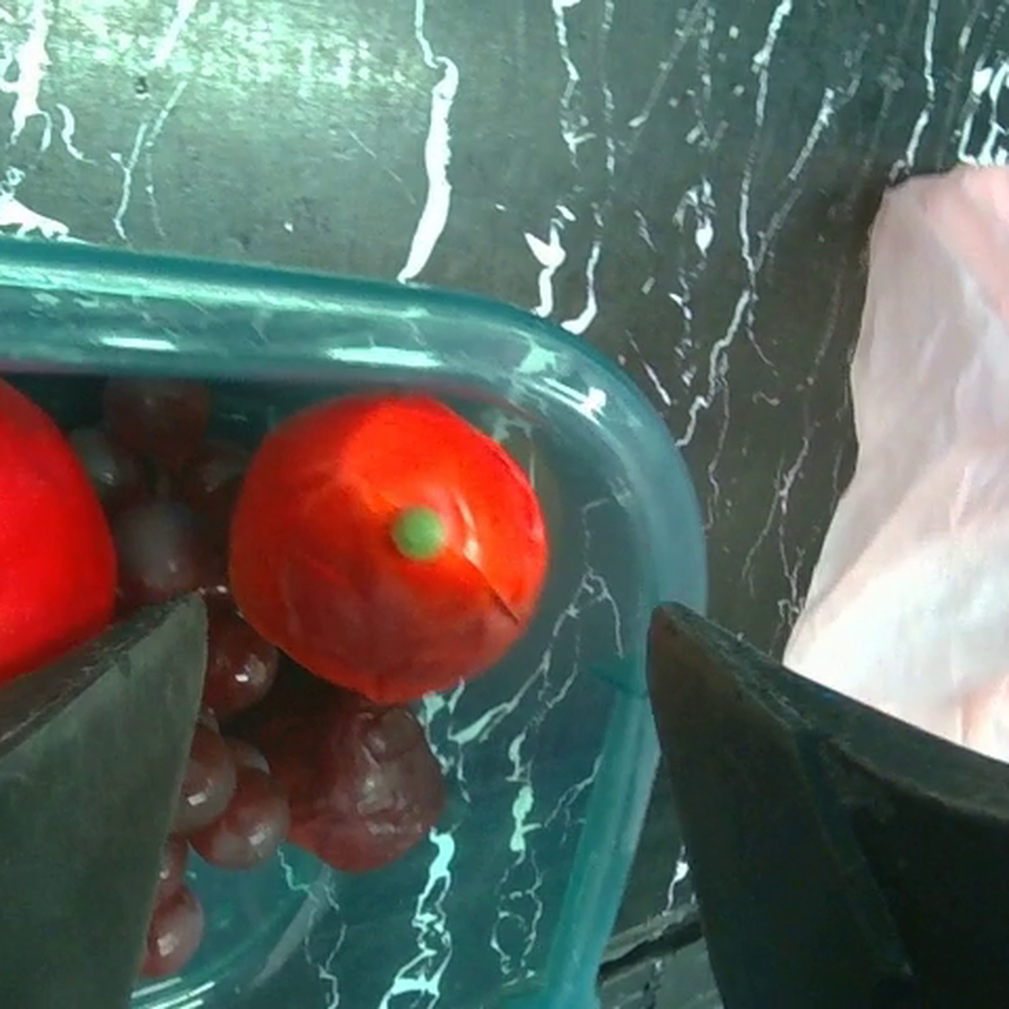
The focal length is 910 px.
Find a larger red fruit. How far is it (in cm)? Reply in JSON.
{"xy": [387, 530], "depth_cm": 12.7}
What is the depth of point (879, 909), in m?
0.07
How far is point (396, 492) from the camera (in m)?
0.13
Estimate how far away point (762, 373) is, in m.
0.30
